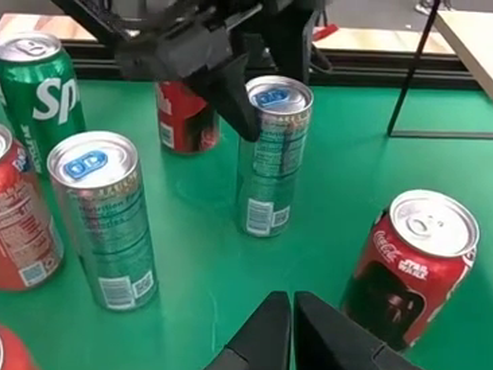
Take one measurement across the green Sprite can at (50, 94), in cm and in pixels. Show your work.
Real span ≈ 6.4 cm
Edges: (6, 112), (76, 84)
Apparent span = √((76 − 6)² + (112 − 84)²) = 75 px
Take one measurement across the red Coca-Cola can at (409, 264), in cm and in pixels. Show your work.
Real span ≈ 5.8 cm
Edges: (370, 236), (450, 293)
Apparent span = √((450 − 370)² + (293 − 236)²) = 98 px
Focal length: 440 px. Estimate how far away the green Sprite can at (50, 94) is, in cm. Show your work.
Distance from the camera = focal length × real span / apparent span = 440 × 6.4 / 75 = 37.5 cm
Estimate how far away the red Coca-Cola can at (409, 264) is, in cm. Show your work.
Distance from the camera = focal length × real span / apparent span = 440 × 5.8 / 98 = 26.0 cm
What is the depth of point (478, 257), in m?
0.41
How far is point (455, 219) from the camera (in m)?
0.27
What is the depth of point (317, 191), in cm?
45.4
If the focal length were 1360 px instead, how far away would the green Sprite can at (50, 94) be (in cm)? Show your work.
Distance from the camera = focal length × real span / apparent span = 1360 × 6.4 / 75 = 116.1 cm
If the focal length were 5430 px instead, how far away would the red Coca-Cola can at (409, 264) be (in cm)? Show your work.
Distance from the camera = focal length × real span / apparent span = 5430 × 5.8 / 98 = 321.4 cm
